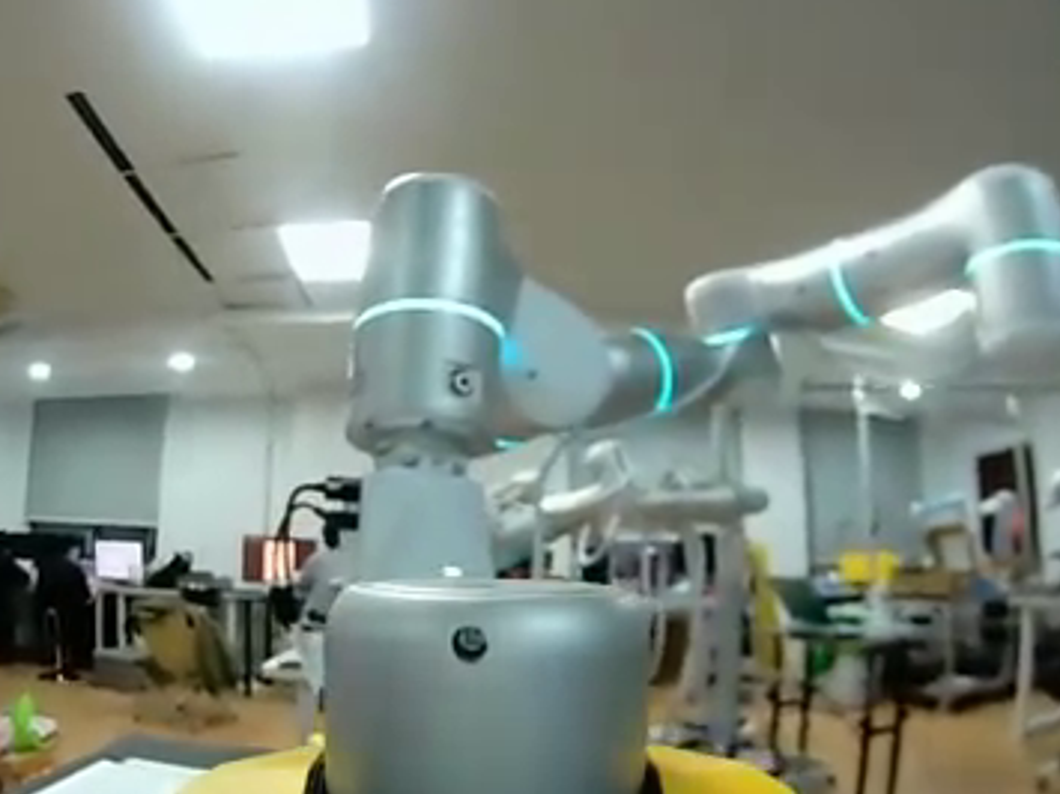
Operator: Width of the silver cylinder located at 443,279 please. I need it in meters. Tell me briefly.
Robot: Probably around 0.091 m.
